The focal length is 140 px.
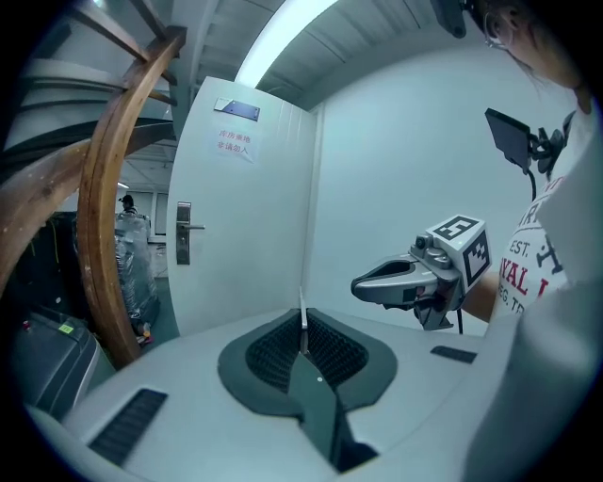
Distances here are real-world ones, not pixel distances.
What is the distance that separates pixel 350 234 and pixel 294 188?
499 mm

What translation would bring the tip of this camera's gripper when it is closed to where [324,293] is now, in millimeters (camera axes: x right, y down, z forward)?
(150, 311, 850)

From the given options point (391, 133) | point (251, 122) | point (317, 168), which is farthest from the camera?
point (317, 168)

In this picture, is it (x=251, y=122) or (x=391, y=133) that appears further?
(x=251, y=122)

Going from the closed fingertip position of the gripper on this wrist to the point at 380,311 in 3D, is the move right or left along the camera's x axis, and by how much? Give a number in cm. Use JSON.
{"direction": "right", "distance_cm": 41.6}

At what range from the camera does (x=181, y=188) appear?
598 millimetres

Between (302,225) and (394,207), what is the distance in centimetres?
62.5

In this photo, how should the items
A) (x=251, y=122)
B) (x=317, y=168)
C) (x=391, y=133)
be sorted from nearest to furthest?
1. (x=391, y=133)
2. (x=251, y=122)
3. (x=317, y=168)

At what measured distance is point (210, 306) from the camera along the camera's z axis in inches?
29.91

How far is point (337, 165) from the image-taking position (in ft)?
2.78

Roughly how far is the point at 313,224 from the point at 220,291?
0.77 metres

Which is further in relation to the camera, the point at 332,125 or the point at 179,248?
the point at 332,125

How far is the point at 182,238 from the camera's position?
25.00 inches

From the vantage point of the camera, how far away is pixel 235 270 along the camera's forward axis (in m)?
0.83

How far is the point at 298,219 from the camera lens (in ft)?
3.36

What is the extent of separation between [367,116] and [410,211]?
64.3 centimetres

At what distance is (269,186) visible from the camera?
2.864 ft

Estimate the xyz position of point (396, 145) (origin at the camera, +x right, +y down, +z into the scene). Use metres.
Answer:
(0.489, -0.502, 0.577)

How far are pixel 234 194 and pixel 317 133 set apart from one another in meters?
0.80

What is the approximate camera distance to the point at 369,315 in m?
0.72

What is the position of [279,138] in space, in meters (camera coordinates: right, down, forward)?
(-0.156, -0.706, 0.843)

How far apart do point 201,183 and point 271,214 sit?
461mm

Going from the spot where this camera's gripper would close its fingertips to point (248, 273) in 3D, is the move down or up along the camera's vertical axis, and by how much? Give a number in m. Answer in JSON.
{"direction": "down", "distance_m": 0.154}

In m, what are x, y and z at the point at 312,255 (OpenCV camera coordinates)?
(0.075, 0.103, 1.039)

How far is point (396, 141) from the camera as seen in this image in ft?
1.88

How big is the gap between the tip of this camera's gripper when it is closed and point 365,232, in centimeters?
72.7

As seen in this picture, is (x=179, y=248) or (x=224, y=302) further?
(x=224, y=302)
